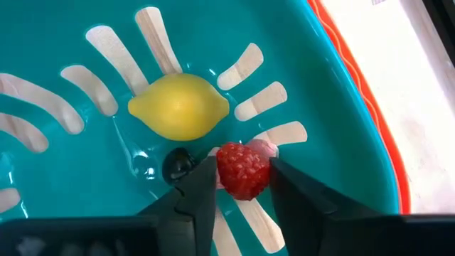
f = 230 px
Is 'go right' good advice for getting the gripper to the dark berry, judging by the camera view?
No
Would the dark berry need a longer hook than the red raspberry to pull it in to the camera?
Yes
If someone wants to set a spoon beside the dark berry on the side opposite the gripper, which side, right or left, in the camera's view should they use?
Left
A robot must reject the incorrect claim about distance to the camera. Which does it reject: the red raspberry is nearer or the dark berry is nearer?
The dark berry is nearer
